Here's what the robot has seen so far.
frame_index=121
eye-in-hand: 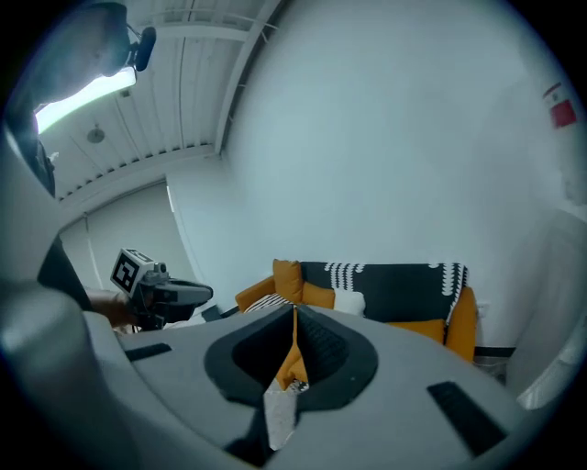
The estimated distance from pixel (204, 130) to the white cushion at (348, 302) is 2.95 meters.
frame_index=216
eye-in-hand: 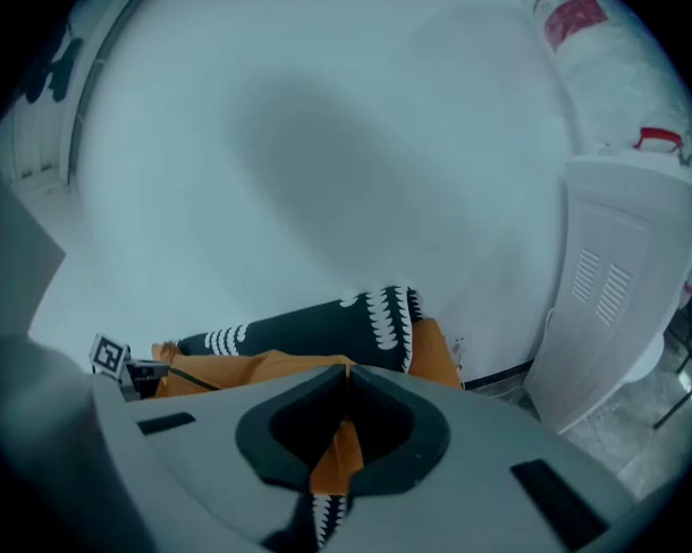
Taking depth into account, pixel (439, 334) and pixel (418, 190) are 0.33 meters apart.
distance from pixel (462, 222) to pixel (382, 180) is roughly 0.19 meters
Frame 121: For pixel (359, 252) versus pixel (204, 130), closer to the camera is pixel (359, 252).
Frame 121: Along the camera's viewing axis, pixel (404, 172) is 0.47 meters out.
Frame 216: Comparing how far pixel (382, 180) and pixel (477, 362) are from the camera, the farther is pixel (477, 362).
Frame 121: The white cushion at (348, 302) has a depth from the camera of 0.76 meters.
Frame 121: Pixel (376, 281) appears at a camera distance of 0.67 meters.
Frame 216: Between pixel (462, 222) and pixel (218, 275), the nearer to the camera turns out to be pixel (462, 222).
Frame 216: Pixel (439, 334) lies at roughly 0.37 meters from the camera.
